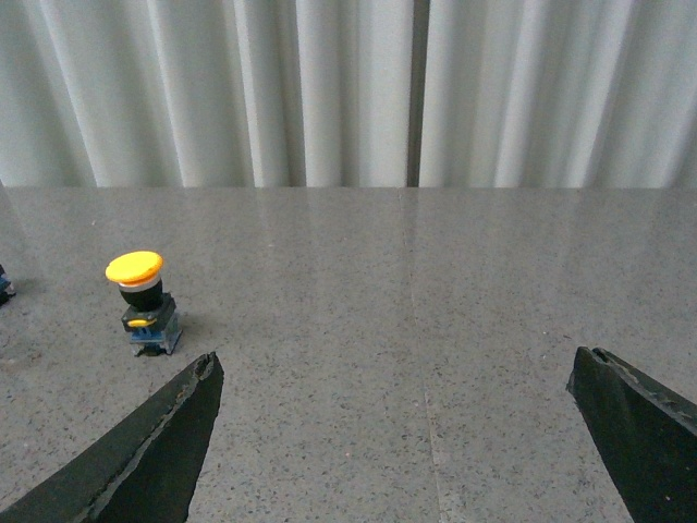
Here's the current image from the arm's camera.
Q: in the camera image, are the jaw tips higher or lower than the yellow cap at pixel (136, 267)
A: lower
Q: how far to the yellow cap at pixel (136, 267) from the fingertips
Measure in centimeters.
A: 27.2
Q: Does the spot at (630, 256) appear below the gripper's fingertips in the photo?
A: no
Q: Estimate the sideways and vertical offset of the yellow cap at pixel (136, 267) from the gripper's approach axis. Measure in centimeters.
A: 16.4 left / 8.9 down
